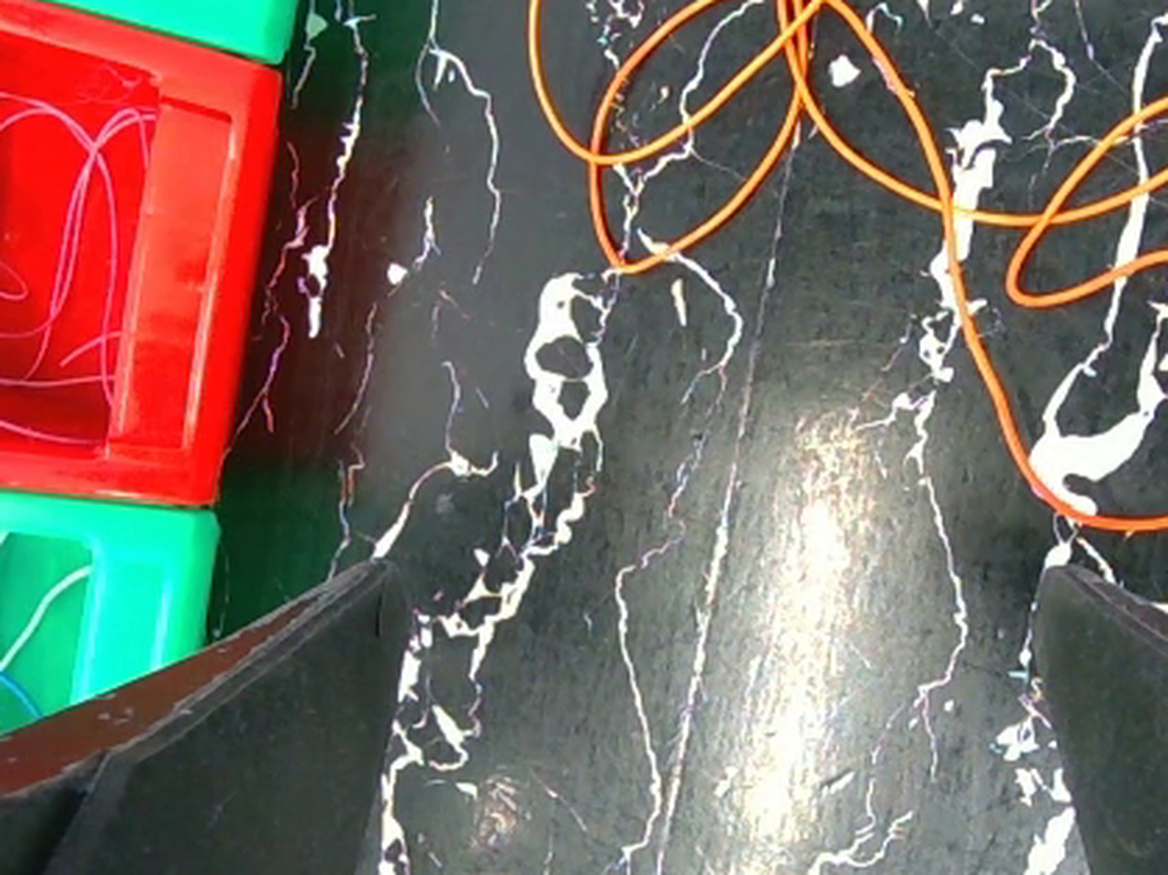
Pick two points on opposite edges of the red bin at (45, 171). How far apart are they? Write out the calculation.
Physical size ≈ 12.0 cm
Edge pixels: (4, 487), (58, 5)
Size in pixels = √((58 - 4)² + (487 - 5)²) = 485 px
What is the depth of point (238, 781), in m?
0.099
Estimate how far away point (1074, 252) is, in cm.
22.4
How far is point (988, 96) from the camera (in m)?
0.232
